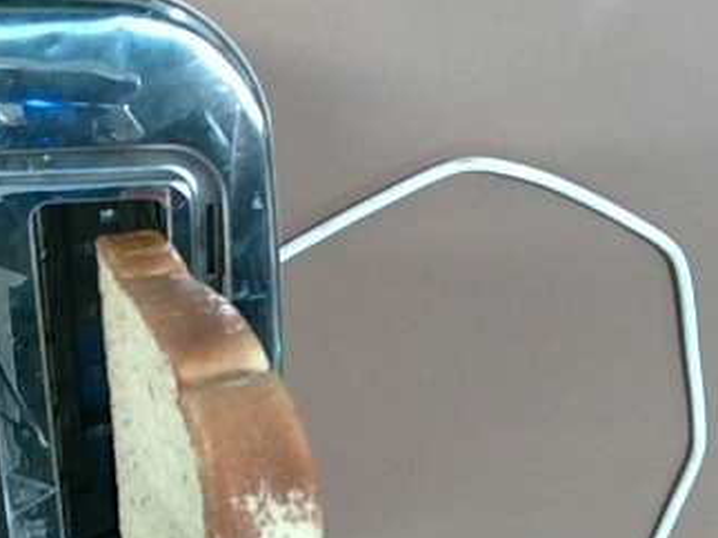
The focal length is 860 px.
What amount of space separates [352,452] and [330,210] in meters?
0.141

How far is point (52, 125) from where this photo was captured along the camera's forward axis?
22.0 centimetres

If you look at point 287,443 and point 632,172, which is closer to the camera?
point 287,443

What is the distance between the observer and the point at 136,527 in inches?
7.68

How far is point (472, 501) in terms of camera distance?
20.42 inches

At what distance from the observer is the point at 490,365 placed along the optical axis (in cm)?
49.5

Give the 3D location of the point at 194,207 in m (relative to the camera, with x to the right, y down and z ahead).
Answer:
(-0.046, -0.017, 0.240)

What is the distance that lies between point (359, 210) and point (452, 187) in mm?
53

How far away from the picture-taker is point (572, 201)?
48.4 centimetres

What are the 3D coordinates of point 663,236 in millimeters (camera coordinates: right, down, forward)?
(175, -18, 505)

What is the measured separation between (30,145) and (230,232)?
58 millimetres

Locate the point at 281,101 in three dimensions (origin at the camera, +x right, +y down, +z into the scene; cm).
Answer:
(-3.8, -8.1, 41.9)

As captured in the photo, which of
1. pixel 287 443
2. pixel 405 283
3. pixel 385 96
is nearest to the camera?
pixel 287 443

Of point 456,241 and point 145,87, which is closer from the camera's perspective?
point 145,87

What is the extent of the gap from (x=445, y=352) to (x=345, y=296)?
70mm

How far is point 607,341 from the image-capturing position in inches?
20.32

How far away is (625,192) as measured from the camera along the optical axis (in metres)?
0.492

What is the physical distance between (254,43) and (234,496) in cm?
31.2

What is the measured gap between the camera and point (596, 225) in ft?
1.615

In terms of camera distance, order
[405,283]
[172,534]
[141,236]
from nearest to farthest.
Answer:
[172,534]
[141,236]
[405,283]

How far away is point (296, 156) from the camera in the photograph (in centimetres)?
42.9

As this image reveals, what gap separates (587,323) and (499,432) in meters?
0.082

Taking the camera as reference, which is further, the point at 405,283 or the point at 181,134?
the point at 405,283
